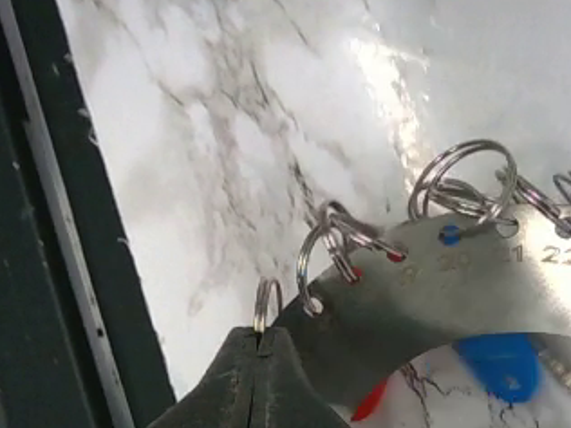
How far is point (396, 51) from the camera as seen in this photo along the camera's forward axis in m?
0.190

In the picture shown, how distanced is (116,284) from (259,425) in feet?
0.524

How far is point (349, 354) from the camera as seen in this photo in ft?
0.521

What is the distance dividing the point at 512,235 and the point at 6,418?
0.675 ft

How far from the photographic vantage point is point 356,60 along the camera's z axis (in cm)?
19.5

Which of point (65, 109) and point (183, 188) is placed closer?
point (183, 188)

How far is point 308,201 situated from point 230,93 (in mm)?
42

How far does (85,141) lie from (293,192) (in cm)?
8.6

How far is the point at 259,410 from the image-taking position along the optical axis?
9.7 cm

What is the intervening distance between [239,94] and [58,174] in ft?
0.277

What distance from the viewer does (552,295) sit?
0.146 meters

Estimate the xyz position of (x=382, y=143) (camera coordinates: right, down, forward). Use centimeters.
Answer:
(2.6, -1.9, 19.2)

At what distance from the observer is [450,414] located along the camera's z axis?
18.2cm

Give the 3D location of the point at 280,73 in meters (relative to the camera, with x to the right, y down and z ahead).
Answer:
(-0.001, -0.040, 0.207)

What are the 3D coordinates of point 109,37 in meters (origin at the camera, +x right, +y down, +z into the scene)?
(-0.058, -0.058, 0.238)

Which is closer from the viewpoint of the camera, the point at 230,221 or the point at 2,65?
the point at 230,221

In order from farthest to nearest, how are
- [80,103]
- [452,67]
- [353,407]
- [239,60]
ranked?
[80,103]
[239,60]
[452,67]
[353,407]

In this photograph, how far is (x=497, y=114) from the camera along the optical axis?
0.177 m

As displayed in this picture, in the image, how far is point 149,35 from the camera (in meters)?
0.230

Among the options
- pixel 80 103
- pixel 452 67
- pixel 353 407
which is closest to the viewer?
pixel 353 407

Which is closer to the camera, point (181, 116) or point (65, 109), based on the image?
point (181, 116)

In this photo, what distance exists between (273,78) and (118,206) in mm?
70

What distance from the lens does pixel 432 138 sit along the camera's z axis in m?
0.185
